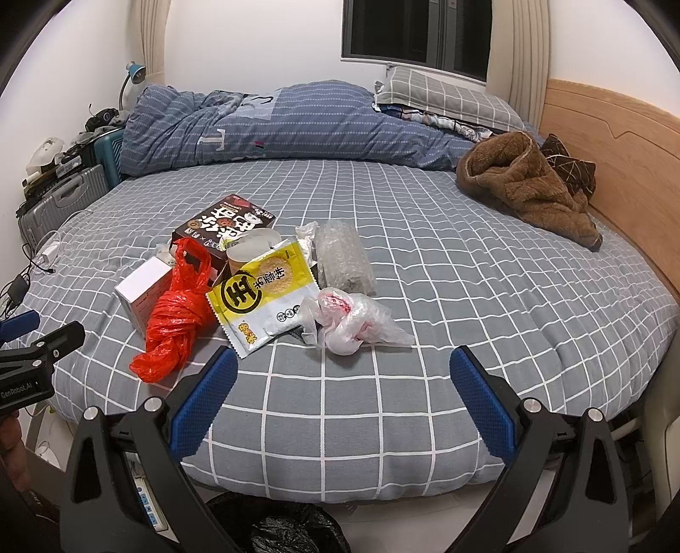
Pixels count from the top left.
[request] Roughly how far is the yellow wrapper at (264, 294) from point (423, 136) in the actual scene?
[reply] approximately 87.3 centimeters
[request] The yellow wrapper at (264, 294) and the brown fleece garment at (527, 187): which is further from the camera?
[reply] the brown fleece garment
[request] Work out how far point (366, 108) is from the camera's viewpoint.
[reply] approximately 81.3 centimeters
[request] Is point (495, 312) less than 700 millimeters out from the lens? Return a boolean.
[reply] true
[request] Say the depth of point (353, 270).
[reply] approximately 30.4 centimeters
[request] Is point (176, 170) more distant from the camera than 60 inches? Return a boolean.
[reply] false
